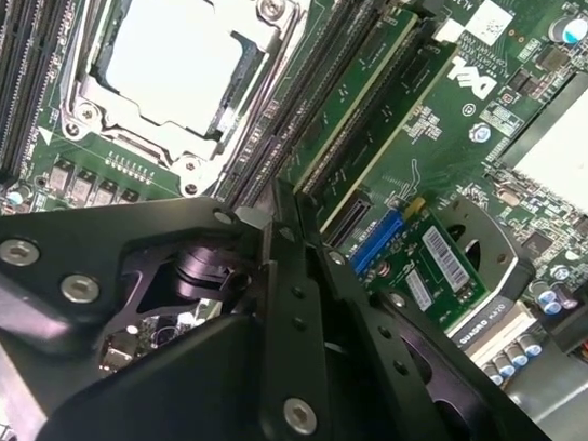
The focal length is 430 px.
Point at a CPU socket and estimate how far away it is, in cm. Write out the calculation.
Position in the image: (179, 59)
Edges: (75, 40), (274, 90)
Span in pixels = sqrt((274 - 75)**2 + (90 - 40)**2) = 205 px
Real span ~ 7.8 cm
Depth = focal length * real span / span in pixels = 430 * 7.8 / 205 = 16.4 cm
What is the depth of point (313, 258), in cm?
12.7
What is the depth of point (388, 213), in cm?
19.5
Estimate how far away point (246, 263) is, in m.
0.116
